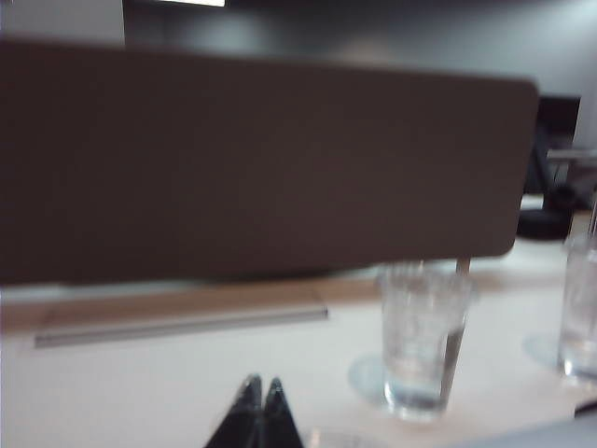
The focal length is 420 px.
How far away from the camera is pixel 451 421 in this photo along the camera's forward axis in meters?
0.406

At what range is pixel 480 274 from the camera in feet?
2.602

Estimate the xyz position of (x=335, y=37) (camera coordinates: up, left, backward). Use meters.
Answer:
(1.482, -0.229, -3.363)

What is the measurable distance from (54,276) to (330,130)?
1.539ft

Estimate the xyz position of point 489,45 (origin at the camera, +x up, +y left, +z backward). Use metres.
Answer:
(1.458, -1.481, -3.451)

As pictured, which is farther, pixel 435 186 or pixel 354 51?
pixel 354 51

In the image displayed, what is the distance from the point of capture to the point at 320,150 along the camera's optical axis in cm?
66.1

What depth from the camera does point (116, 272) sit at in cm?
65.2

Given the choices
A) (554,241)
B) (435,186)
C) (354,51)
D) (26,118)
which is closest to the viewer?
(26,118)

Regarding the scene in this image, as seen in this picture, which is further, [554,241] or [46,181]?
[554,241]

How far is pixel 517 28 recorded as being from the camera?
11.242 ft

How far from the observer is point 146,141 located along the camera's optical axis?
59.8 cm

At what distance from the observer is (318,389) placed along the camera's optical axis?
44.9 centimetres

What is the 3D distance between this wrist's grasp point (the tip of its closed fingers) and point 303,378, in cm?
39.5

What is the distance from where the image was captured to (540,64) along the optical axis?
3.505 m

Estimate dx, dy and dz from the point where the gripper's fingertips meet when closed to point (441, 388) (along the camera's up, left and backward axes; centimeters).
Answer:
(-11.9, -13.9, -31.3)

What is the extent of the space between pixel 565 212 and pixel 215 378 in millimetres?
976

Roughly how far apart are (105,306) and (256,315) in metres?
0.225

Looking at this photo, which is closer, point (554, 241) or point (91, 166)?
point (91, 166)

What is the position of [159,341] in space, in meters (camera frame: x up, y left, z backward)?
(-0.146, 0.185, -0.536)

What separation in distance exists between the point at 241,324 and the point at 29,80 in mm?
416

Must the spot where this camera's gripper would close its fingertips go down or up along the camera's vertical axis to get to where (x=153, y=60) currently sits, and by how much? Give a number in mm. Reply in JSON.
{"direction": "up", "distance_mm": 257}

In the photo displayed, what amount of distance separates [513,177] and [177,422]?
0.673 metres

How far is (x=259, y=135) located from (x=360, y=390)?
0.380 meters

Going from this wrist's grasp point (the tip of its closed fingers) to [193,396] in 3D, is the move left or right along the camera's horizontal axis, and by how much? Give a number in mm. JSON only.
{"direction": "left", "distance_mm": 106}

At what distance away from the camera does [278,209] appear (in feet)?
2.231

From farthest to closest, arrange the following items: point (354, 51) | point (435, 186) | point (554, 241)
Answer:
point (354, 51), point (554, 241), point (435, 186)
